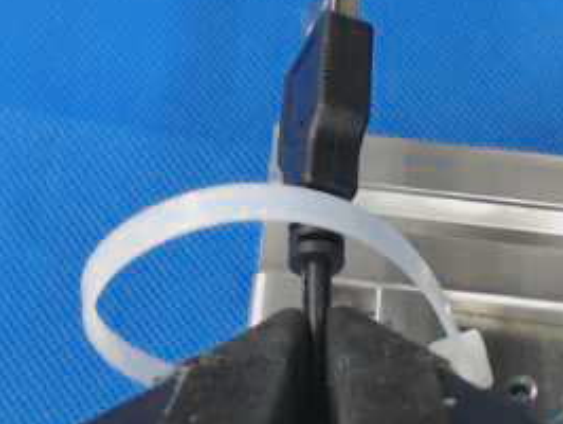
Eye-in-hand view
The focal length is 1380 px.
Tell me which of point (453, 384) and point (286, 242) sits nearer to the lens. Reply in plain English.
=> I'd say point (453, 384).
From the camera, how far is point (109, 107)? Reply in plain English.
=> Estimated at 10 inches.
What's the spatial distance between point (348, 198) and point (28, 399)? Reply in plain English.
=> It's about 3 inches.
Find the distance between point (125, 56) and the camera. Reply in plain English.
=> About 10 inches.
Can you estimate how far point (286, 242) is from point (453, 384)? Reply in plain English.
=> Roughly 3 inches.
